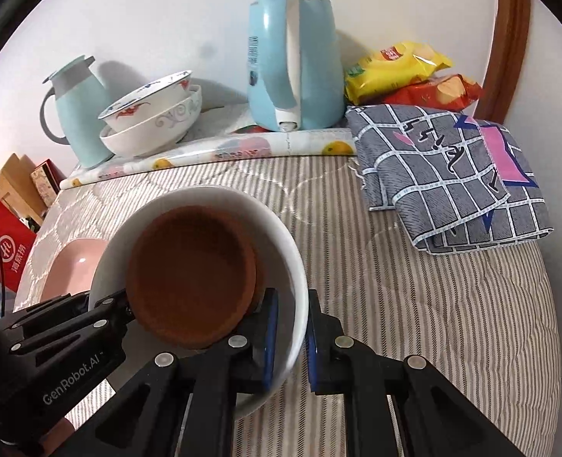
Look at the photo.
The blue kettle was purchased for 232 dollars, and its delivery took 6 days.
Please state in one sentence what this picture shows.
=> The picture shows a black gripper at a pair of nested bowls over a striped cloth, with assorted kitchenware, packets and fabric in the background.
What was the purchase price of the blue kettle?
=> 232 dollars
Check: the blue kettle at pixel (x=294, y=61) nearer than 4.1 inches to camera? Reply YES or NO.
=> NO.
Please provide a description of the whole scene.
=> A black robotic gripper is positioned at a white bowl with a brown bowl inside it, above a surface covered in striped fabric. Behind them are stacked white bowls, a light blue kettle, a teal pitcher and a long roll with a printed pattern. A folded grey checked cloth and two snack-like packets, one yellow and one red, are on the right side.
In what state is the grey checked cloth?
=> Folded
As seen in the photo, which lies farther from the camera: the folded grey checked cloth at pixel (x=452, y=173) or the brown bowl at pixel (x=190, y=273)? Use a full sentence.
=> When the folded grey checked cloth at pixel (x=452, y=173) and the brown bowl at pixel (x=190, y=273) are compared by camera distance, the farther is the folded grey checked cloth.
